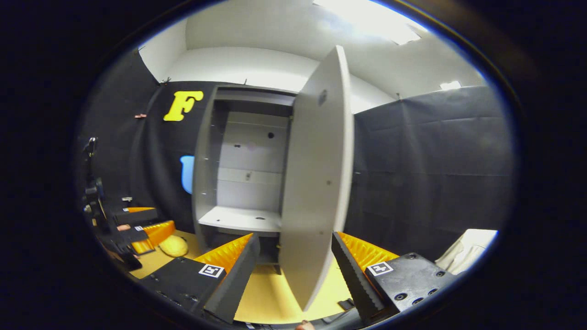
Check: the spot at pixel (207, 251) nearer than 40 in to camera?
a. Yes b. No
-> a
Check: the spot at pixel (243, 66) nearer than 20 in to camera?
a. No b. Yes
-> a
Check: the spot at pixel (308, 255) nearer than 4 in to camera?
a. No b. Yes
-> a
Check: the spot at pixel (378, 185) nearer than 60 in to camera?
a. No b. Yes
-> b
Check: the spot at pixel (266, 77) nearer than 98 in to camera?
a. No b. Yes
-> b
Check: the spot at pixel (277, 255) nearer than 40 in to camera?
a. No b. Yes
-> b
